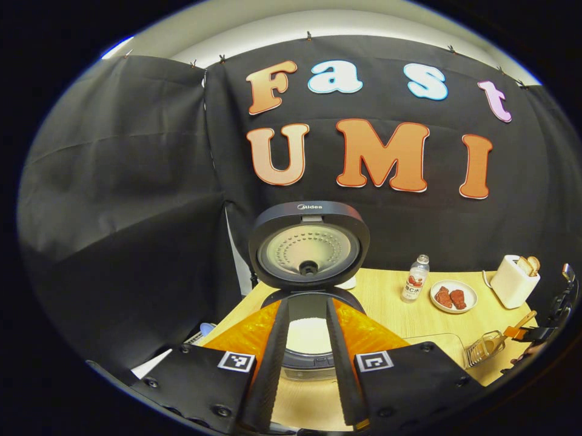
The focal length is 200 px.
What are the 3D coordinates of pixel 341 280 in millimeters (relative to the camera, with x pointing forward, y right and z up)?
(416, 114, -165)

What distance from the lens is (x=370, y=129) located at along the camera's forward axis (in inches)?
24.28

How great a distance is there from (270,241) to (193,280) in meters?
0.806

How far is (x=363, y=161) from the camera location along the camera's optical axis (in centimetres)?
67.9

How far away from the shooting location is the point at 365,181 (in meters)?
0.697

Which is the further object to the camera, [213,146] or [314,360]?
[213,146]

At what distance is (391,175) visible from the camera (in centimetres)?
63.9

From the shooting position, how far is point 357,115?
2.052ft

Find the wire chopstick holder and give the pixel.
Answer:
(484, 349)

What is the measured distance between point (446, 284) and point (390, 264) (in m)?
0.276

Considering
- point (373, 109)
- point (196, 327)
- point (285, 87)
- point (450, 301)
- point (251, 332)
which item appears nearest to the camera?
point (251, 332)

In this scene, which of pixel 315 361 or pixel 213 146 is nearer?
pixel 315 361

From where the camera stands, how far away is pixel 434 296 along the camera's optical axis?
1.597 feet

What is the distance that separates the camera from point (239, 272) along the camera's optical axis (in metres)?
1.300

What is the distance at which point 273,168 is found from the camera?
2.908 ft

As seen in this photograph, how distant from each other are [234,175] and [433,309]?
3.818 feet

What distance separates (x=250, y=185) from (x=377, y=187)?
670 mm

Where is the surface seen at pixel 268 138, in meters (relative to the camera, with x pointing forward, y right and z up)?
(0.845, -0.109, 0.424)
